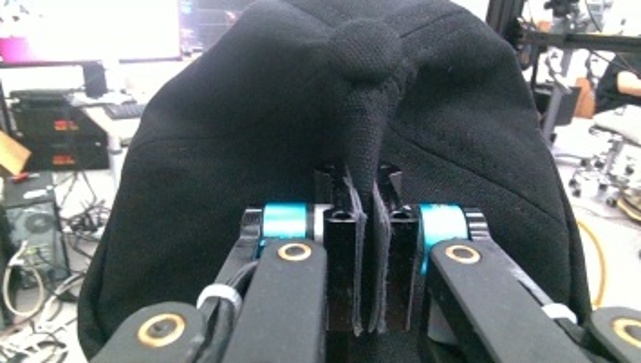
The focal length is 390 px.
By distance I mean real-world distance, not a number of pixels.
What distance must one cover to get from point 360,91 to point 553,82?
3.823m

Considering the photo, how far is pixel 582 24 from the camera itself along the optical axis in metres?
1.122

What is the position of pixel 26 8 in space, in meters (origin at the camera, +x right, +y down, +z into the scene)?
(-0.931, -0.548, 1.208)

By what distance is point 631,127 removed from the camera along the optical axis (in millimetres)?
2532

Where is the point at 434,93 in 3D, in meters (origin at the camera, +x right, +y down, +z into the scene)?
(0.033, -0.026, 0.115)

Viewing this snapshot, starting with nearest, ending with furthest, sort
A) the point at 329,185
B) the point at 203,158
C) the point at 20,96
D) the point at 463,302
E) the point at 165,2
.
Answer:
the point at 463,302 → the point at 329,185 → the point at 203,158 → the point at 165,2 → the point at 20,96

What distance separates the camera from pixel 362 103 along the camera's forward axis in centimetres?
9.2

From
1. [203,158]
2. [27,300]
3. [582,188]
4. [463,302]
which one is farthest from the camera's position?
[582,188]

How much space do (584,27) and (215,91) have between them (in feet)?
4.449

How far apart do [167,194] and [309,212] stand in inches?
1.98

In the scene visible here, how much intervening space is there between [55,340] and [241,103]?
144.9cm

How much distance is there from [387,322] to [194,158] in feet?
0.226

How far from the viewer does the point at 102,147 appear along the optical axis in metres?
2.442

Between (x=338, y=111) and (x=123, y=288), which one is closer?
(x=338, y=111)

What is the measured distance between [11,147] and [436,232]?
2.701 metres

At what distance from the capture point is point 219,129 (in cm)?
11.3

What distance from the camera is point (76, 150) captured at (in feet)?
7.858

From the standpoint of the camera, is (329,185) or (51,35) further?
(51,35)

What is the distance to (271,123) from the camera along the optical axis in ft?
0.350

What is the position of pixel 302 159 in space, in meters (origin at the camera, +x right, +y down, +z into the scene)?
(-0.005, -0.006, 0.106)

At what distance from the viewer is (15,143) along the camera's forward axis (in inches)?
86.51

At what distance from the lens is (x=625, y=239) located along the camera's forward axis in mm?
2250
